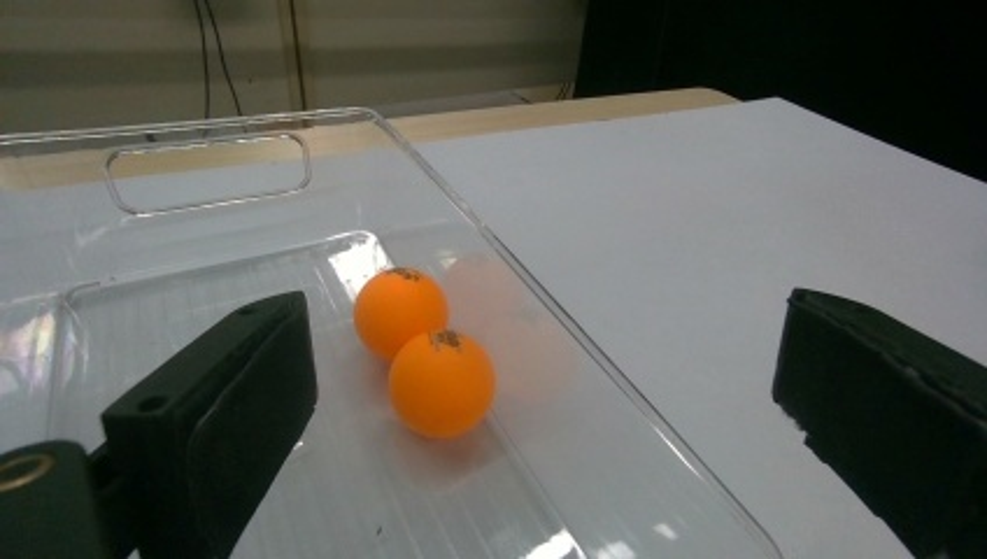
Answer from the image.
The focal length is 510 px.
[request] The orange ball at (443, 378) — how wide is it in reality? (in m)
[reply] Roughly 0.038 m
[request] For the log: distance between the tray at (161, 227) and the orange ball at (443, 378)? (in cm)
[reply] Roughly 20.1 cm
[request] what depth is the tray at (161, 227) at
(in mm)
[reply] Roughly 274 mm
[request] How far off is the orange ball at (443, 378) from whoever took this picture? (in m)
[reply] Roughly 0.176 m
